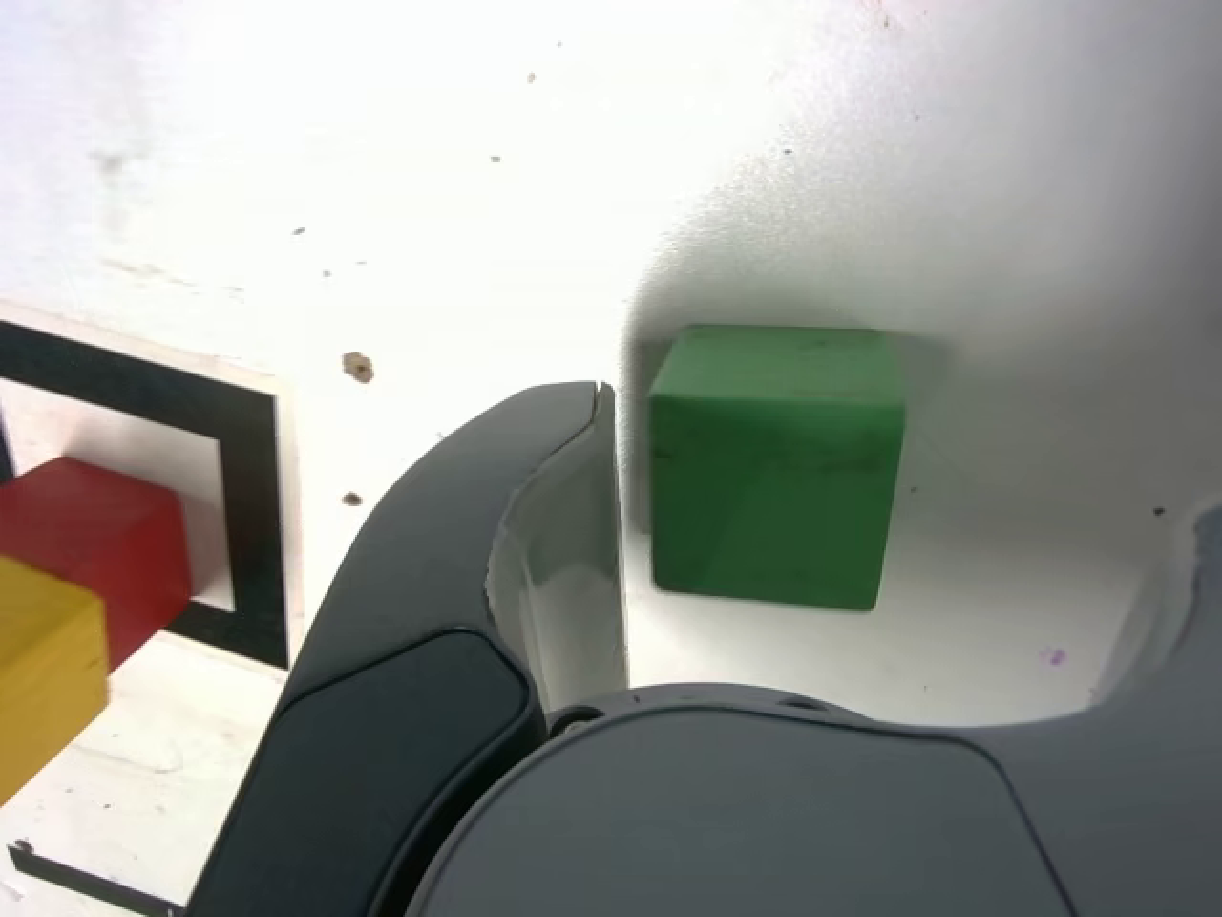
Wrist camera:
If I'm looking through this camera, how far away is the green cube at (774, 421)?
about 11.8cm
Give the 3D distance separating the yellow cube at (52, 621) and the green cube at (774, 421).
about 16.4cm
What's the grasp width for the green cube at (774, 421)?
about 3.9cm
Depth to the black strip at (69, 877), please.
about 33.6cm
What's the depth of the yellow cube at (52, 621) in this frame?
about 16.6cm
